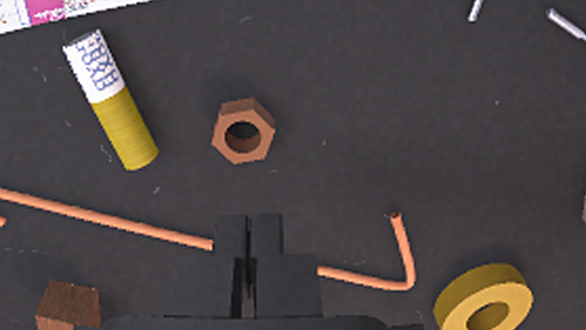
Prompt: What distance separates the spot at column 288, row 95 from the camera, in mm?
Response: Maybe 221mm.

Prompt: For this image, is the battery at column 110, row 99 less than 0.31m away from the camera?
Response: Yes

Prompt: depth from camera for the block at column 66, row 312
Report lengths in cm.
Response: 26.0cm or so.

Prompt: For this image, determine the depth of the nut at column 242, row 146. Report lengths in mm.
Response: About 226mm.

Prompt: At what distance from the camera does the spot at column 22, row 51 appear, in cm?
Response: I'd estimate 19.9cm.

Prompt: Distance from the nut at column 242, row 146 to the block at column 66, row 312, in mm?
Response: approx 155mm

